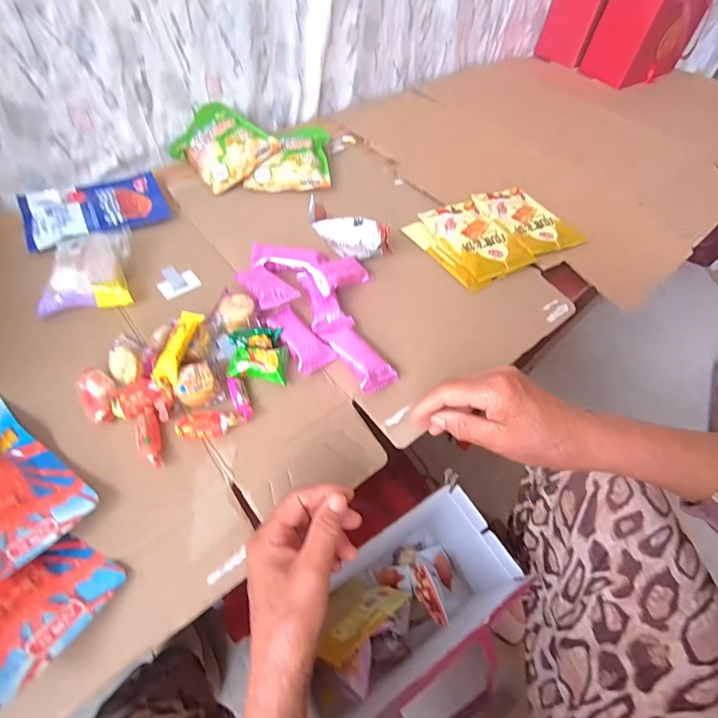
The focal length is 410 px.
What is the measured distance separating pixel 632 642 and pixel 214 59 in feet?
2.93

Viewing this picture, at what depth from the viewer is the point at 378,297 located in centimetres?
51.6

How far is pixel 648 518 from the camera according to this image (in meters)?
0.38

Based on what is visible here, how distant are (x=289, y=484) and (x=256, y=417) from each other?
0.240ft

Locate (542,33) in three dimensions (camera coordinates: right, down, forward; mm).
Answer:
(481, -852, 1077)

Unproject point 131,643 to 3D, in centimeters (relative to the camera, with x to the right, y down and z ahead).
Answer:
(-17.1, 21.3, 31.1)

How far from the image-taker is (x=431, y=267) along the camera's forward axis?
55.1cm

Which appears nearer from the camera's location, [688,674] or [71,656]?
[71,656]

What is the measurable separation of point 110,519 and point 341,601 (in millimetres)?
343

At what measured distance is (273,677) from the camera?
0.26m

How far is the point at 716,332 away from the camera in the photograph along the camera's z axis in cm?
117.9

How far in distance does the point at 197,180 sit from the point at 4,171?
0.24 meters

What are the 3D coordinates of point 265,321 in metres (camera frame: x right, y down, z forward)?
(-0.106, -0.043, 0.468)

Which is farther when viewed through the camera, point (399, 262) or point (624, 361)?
point (624, 361)

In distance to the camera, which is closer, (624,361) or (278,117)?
(278,117)

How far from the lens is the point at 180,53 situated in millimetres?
604

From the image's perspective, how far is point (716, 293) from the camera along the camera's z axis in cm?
119.4

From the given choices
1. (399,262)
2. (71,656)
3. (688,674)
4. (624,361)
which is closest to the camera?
(71,656)

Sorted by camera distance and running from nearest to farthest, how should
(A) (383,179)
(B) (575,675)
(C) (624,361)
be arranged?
1. (B) (575,675)
2. (A) (383,179)
3. (C) (624,361)

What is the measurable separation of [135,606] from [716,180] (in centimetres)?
108.9

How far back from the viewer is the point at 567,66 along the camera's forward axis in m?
1.06

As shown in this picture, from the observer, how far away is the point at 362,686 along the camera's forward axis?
0.50 m

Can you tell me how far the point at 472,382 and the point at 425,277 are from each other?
0.25m
